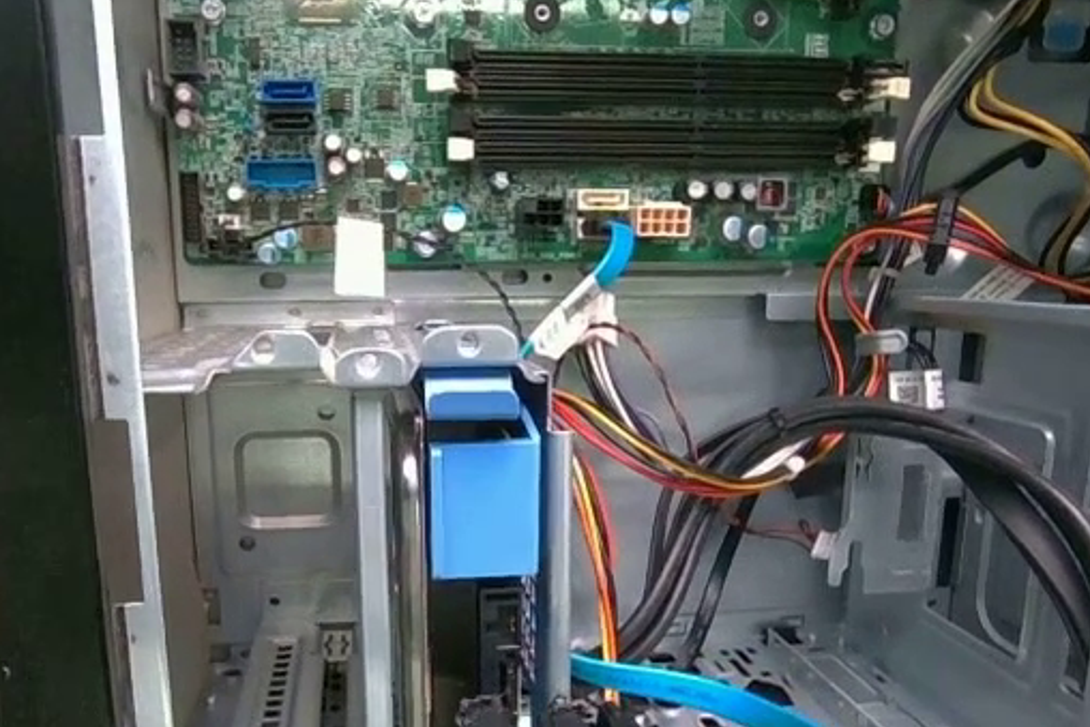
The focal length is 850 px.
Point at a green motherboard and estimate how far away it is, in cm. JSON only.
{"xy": [344, 41], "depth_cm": 27.7}
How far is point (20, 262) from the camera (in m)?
0.128
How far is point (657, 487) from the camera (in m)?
0.328
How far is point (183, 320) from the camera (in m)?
0.295
